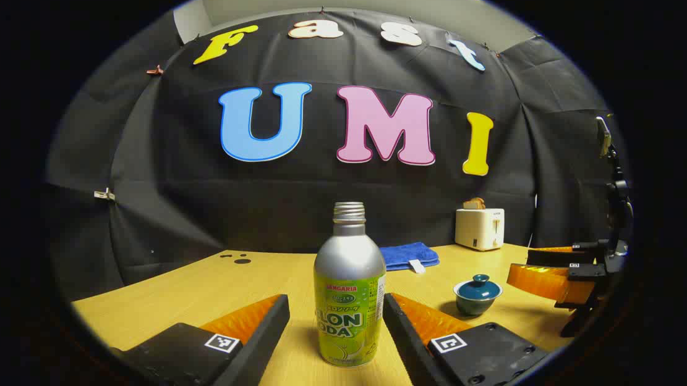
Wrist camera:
### camera to point column 271, row 144 distance pls
(Unit: centimetres) Number only.
47.9

### how far away is point column 336, row 169 from the camera in this shot
(Unit: centimetres) Number only.
51.1

### Point column 490, row 118 is how far from the camera? (Unit: centimetres) Number only.
56.6

### Which sits closer to the camera, the green label located at column 349, row 289 or point column 490, row 139, in this frame?
green label located at column 349, row 289

### Which one is farther, camera-wise: point column 345, row 348 or point column 422, row 345?
point column 345, row 348

### In three-dimensional space, how far apart are the green label located at column 349, row 289 and point column 256, row 191? (Unit: centimetres) Number only.
45.3

### What distance is point column 256, row 191 from the camera at? (Unit: centimetres) Number only.
49.8

### For the log: distance between point column 271, row 144 and point column 490, row 139? (Unit: centimetres) Number only.
75.3

